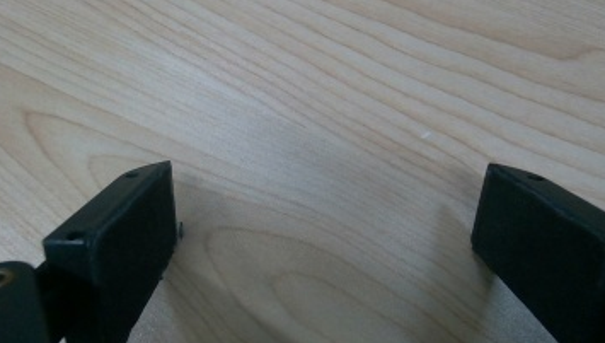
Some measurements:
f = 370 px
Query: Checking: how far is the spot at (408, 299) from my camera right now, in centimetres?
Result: That's 9.6 cm.
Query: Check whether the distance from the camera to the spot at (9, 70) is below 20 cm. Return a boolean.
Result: true
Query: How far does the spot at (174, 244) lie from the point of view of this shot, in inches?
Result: Roughly 4.0 in from the viewpoint.
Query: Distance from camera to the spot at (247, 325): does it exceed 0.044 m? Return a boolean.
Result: true
